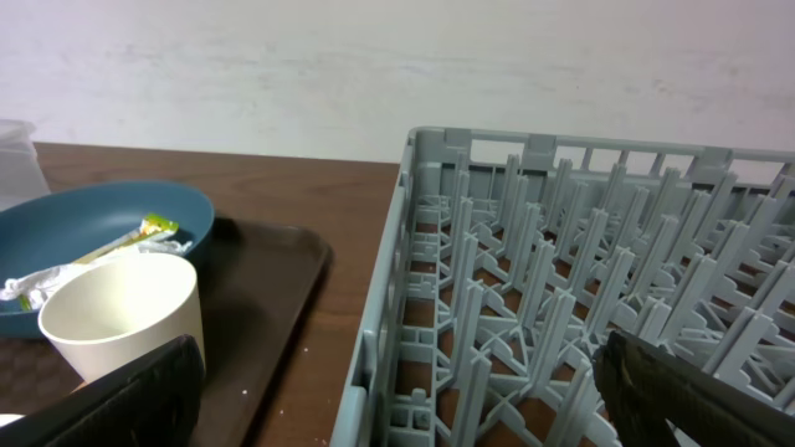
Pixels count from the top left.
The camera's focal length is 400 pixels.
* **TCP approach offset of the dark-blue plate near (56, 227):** 10.8 in.
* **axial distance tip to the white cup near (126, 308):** 5.3 in.
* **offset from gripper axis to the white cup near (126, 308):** Left 6.7 in / down 3.3 in.
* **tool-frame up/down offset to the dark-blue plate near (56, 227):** Down 3.7 in.
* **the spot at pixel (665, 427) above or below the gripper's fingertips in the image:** Below.
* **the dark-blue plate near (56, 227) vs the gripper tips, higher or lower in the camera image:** Higher.
